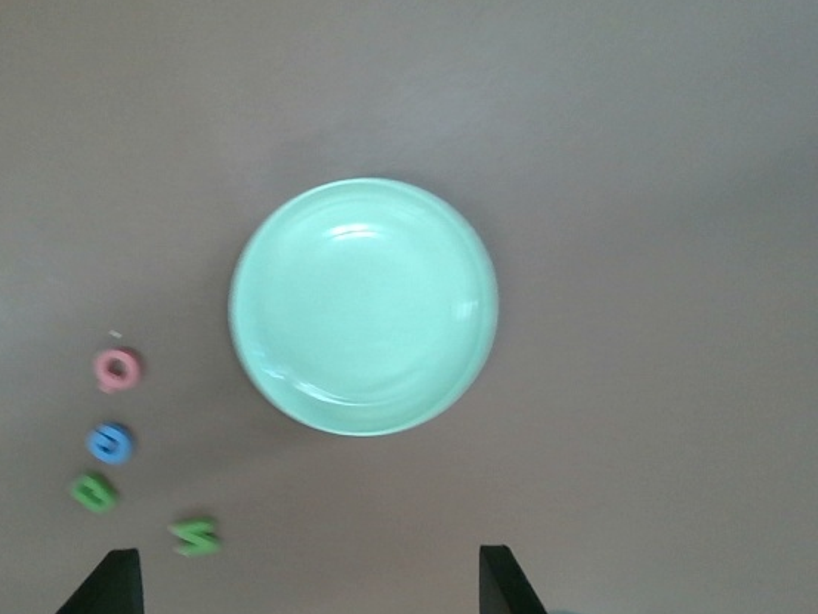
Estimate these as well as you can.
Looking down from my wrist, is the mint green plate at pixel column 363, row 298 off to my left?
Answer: No
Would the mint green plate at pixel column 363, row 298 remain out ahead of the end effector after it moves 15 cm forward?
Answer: Yes
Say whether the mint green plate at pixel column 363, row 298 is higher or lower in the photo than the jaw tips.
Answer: Higher
